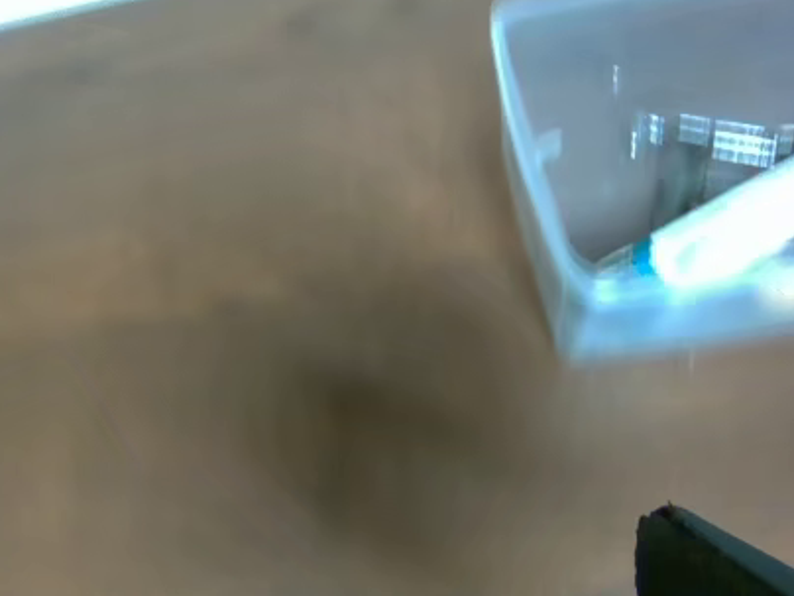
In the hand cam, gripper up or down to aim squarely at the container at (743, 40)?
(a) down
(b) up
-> b
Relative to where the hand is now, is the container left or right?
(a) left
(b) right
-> b
